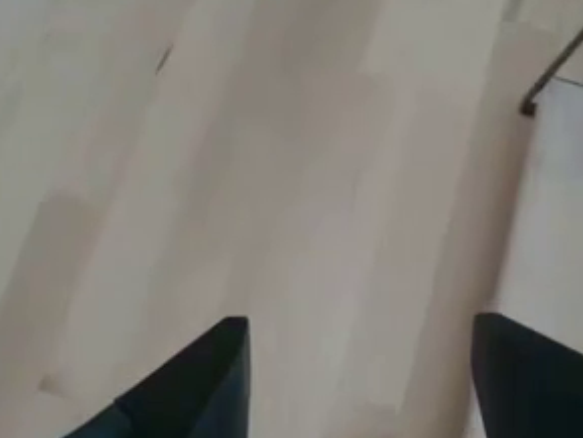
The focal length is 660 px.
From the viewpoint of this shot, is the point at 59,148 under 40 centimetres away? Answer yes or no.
no
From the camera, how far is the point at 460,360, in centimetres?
44.5 centimetres
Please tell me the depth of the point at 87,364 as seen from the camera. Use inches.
17.2 inches
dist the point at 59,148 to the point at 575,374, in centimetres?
45.3 centimetres
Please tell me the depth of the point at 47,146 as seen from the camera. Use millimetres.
478 millimetres
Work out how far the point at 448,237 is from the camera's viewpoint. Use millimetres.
469 millimetres
